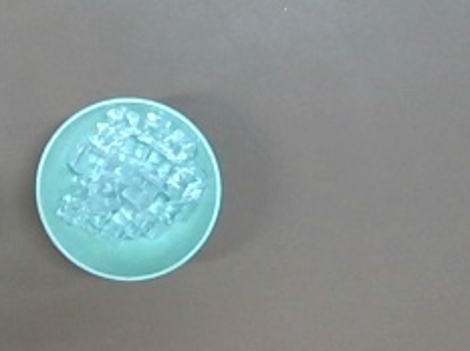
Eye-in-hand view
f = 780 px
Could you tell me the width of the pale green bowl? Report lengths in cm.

13.4 cm

